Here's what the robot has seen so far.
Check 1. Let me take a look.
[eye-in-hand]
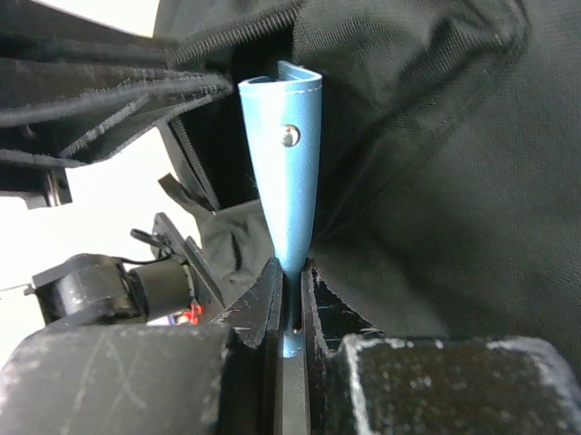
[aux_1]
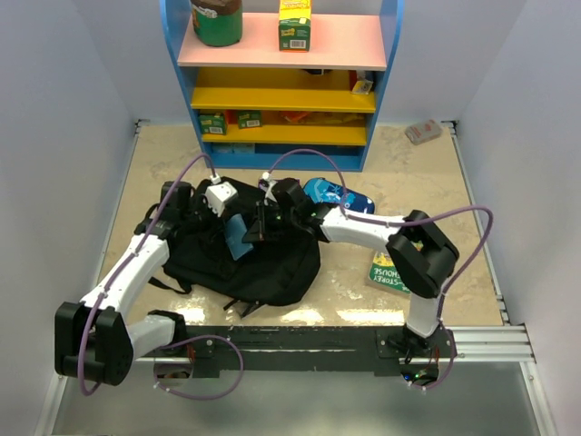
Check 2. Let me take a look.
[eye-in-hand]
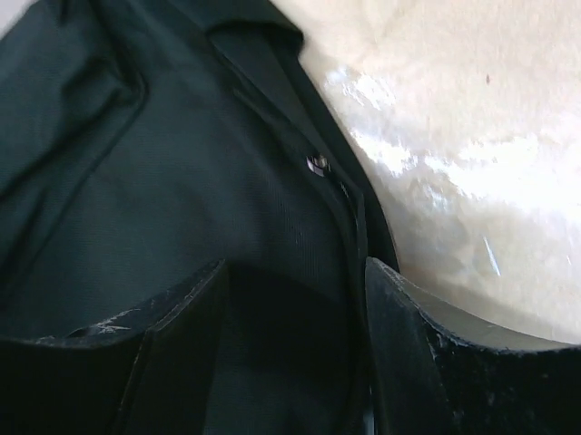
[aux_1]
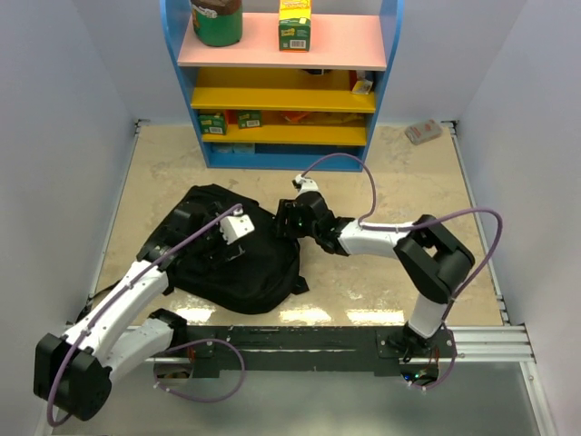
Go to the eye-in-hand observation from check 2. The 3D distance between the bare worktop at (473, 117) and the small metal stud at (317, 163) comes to 0.08 m.
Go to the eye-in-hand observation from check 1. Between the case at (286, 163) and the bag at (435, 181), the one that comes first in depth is the case.
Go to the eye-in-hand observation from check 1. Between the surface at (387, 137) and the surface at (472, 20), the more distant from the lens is the surface at (387, 137).
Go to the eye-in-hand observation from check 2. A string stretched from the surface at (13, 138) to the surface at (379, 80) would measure 0.19 m.
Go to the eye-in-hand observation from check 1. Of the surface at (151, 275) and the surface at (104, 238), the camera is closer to the surface at (151, 275).
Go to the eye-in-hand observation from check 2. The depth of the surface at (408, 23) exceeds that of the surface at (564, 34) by 0.03 m.
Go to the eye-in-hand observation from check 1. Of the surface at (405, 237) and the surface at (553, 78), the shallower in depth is the surface at (553, 78).
